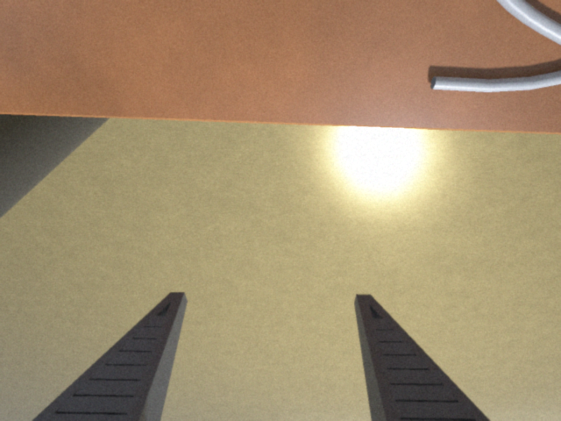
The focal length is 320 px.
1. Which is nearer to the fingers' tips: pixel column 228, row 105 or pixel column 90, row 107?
pixel column 228, row 105
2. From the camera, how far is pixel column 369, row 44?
15.4 centimetres
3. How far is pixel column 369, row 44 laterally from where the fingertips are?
4.4 centimetres to the right
